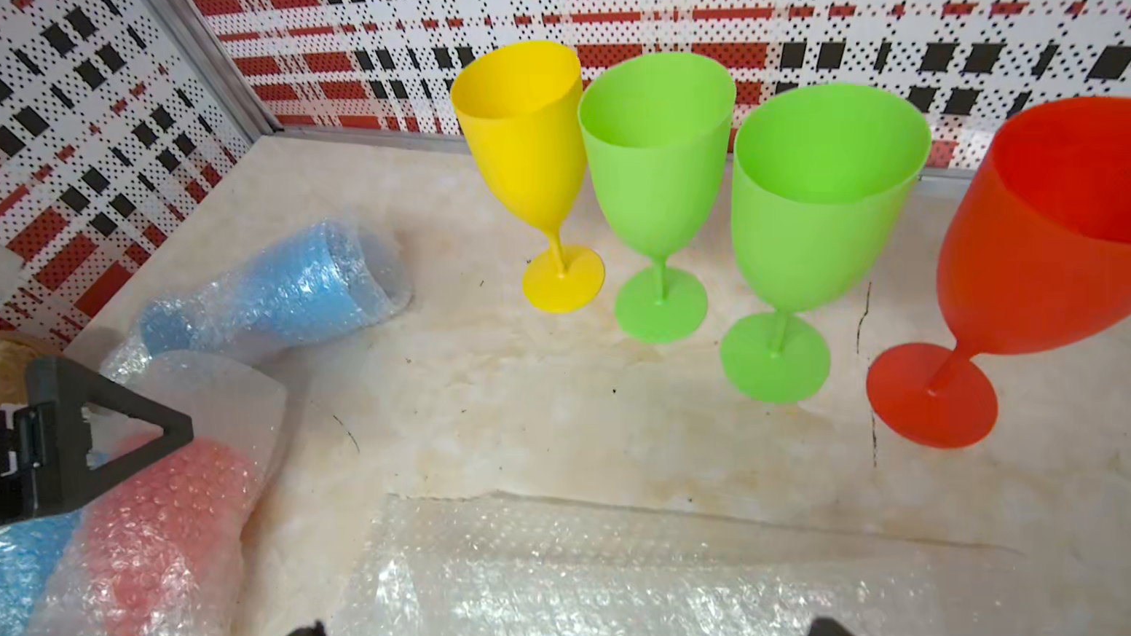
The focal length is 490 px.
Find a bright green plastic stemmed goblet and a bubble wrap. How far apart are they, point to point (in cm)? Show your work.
Bright green plastic stemmed goblet: pixel (832, 144), depth ≈ 25.6 cm
Bubble wrap: pixel (327, 283), depth ≈ 39.2 cm
Offset across the image ≈ 33.1 cm
Depth offset = 39.2 - 25.6 = 13.6 cm
Straight-line distance = sqrt(offset across the image^2 + depth offset^2) = sqrt(33.1^2 + 13.6^2) = 35.8 cm
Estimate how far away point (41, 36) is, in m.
0.502
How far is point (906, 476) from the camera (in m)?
0.308
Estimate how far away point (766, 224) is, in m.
0.234
